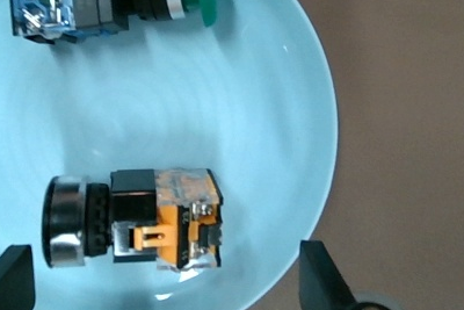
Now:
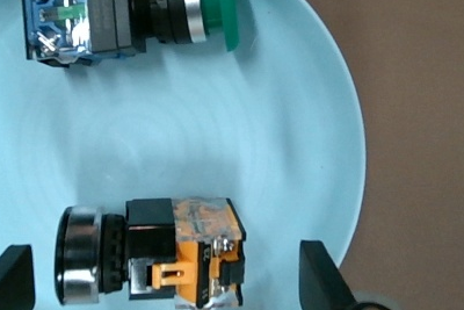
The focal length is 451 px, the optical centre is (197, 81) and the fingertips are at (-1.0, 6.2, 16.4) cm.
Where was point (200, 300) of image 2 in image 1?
[180, 261]
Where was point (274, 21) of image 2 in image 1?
out of view
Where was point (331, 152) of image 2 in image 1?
[305, 125]
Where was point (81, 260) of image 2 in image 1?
[67, 224]
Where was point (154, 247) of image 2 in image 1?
[136, 211]
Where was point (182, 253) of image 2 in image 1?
[163, 217]
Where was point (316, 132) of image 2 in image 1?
[291, 107]
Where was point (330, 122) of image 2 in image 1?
[304, 97]
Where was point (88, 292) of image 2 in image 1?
[74, 254]
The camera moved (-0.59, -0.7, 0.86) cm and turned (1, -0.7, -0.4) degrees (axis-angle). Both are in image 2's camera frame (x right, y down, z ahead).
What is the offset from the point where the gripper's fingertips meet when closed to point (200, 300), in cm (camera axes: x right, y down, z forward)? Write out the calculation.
Same point in image 1: (180, 261)
Lens distortion: small
Without the rotation = (180, 261) rotated by (-1, 0.7, 0.4) degrees = (184, 270)
Parallax in y = 270 − 300 = -30 px
Pixels from centre = 270 − 81 = 189 px
Depth = (focal length × move down − pixels from centre × move ahead) ÷ parallax = (451 × (-0.7) − 189 × 0.86) ÷ (-30) = (-315.7 − 162.54) ÷ (-30) = -478.24 ÷ (-30) = 15.9 cm
Right of the camera = (x − centre x) × depth ÷ focal length = (200 − 197) × 15.9 ÷ 451 = 0.1 cm
Down from the camera = (y − centre y) × depth ÷ focal length = (300 − 81) × 15.9 ÷ 451 = 7.7 cm
Offset = (right, down, depth) − fingertips = (0.1, 7.7, 15.9) − (-1.0, 6.2, 16.4) = (1.1, 1.5, -0.5) cm
Between the fingers? maybe
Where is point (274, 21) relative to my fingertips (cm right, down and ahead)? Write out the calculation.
Same point in image 1: out of view, so can't triangulate
Estimated depth ≈ 18.0 cm
Right of the camera = (x − centre x) × depth ÷ focal length = (274 − 197) × 18.0 ÷ 451 = 3.1 cm
Down from the camera = (y − centre y) × depth ÷ focal length = (21 − 81) × 18.0 ÷ 451 = -2.4 cm
Offset = (right, down, depth) − fingertips = (3.1, -2.4, 18.0) − (-1.0, 6.2, 16.4) = (4.1, -8.6, 1.6) cm
Between the fingers? no
